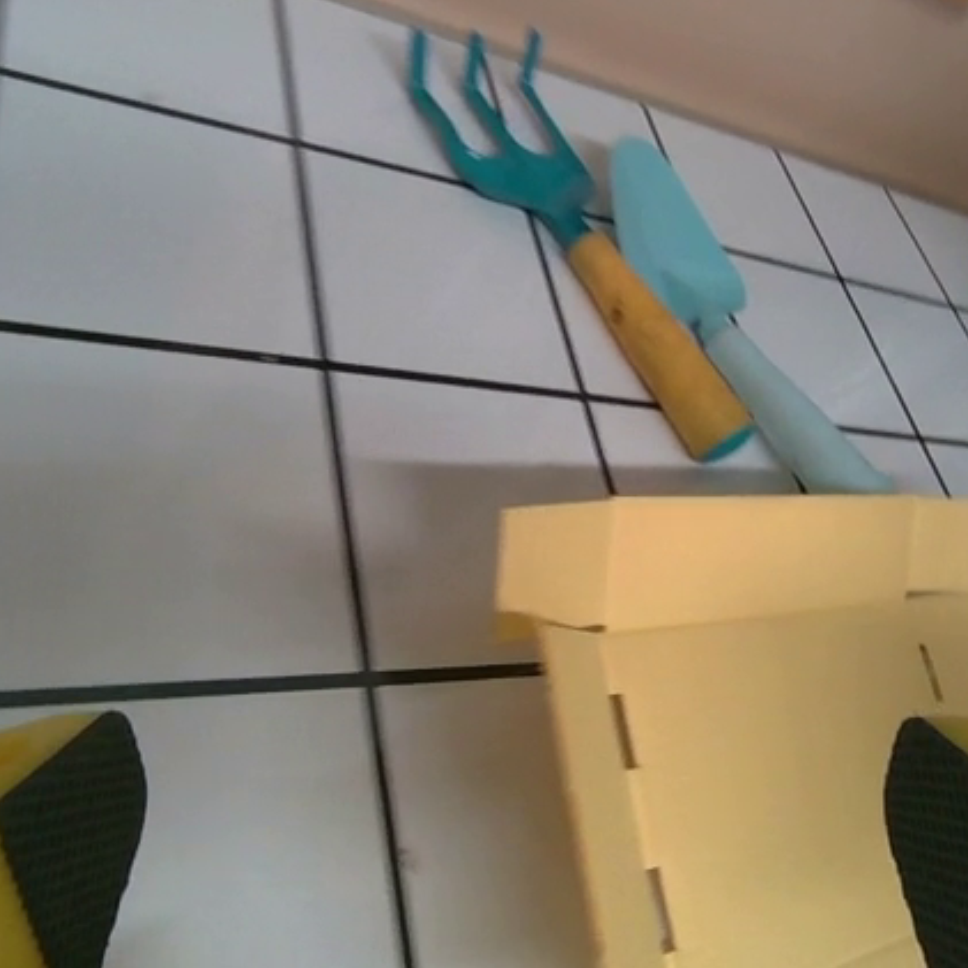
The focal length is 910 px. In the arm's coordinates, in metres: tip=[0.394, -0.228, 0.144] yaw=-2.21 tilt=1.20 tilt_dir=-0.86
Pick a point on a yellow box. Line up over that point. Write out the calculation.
Yellow box: at (785, 720)
Where the gripper would land: (190, 949)
Gap right in the picture: about 0.164 m
Gap up in the picture: about 0.073 m
Picture right, in the arm's axes = (cos(yaw), sin(yaw)) = (cos(-2.21), sin(-2.21)) = (-0.597, -0.803)
Picture up, in the arm's axes = (-sin(yaw), cos(yaw)) = (0.803, -0.597)
Move = gap right * picture right + gap up * picture up = 0.164 * (-0.597, -0.803) + 0.073 * (0.803, -0.597) = (-0.039, -0.175) m
New position = tip + move = (0.394, -0.228) + (-0.039, -0.175) = (0.355, -0.403) m
Distance to move = sqrt((-0.039)^2 + (-0.175)^2) = 0.179 m
Lined up already (within 0.02 m)? 0.179 >= 0.02, so no
